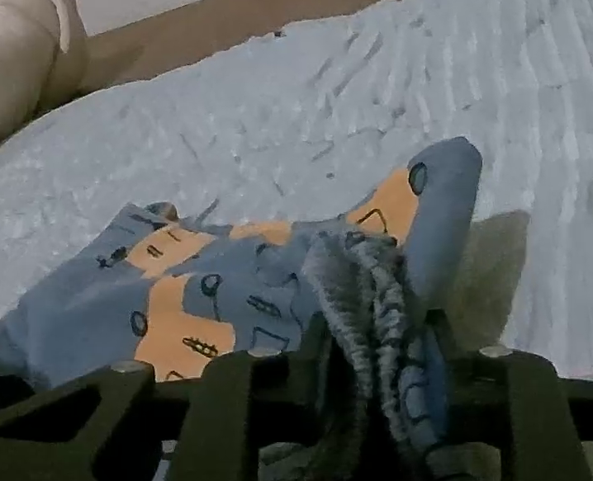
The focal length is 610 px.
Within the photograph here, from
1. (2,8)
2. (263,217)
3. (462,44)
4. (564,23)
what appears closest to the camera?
(263,217)

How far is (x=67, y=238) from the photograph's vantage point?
42.8 cm

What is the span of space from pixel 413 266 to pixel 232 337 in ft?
0.207

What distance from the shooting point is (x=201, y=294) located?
0.202 metres

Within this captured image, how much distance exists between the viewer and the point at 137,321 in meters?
0.208

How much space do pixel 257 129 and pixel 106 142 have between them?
202 mm

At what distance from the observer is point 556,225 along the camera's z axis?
0.780ft

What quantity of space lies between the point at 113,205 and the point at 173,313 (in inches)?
10.54

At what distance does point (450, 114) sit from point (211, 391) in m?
0.311

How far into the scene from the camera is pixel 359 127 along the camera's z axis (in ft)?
1.318

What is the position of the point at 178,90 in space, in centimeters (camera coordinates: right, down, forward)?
(-12.7, -15.6, 63.5)

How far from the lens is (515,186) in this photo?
0.273m

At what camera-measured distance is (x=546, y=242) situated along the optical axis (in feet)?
0.758

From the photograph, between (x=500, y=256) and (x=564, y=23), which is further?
(x=564, y=23)

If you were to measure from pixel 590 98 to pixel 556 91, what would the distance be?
24 millimetres

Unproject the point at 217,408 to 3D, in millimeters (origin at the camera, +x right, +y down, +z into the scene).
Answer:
(-11, 23, 83)

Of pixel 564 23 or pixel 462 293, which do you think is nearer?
pixel 462 293

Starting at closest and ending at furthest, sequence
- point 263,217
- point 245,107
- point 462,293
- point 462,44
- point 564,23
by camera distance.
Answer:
1. point 462,293
2. point 263,217
3. point 564,23
4. point 462,44
5. point 245,107

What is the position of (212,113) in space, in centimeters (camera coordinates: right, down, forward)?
(-7.6, -11.1, 53.8)

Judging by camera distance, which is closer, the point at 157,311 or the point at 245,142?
the point at 157,311

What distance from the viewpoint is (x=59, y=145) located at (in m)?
0.648

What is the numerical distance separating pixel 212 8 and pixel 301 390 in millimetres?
1373

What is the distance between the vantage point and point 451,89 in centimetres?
38.6
